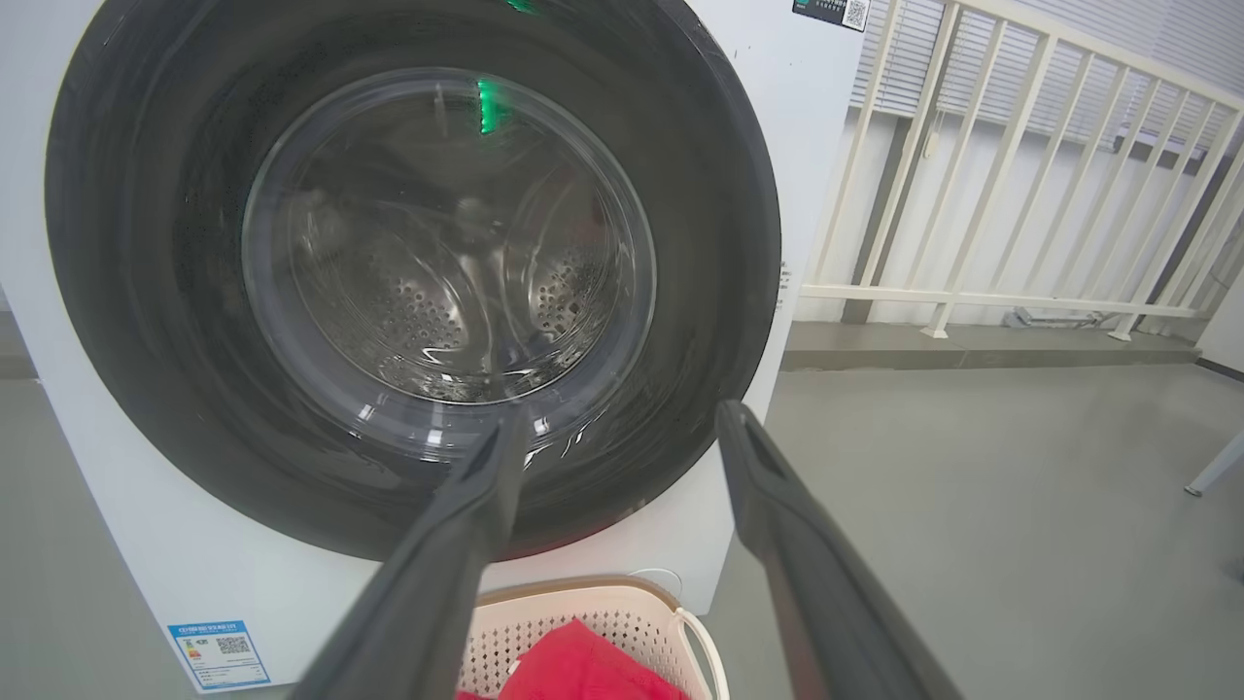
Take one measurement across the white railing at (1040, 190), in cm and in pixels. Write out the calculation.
True size ≈ 83.2 cm
Opposite edges: (1005, 306), (1088, 36)
Size in pixels = √((1088 − 1005)² + (306 − 36)²) = 282 px
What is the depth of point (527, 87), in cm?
29.9
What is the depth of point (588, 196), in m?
0.359
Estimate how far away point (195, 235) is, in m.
0.281
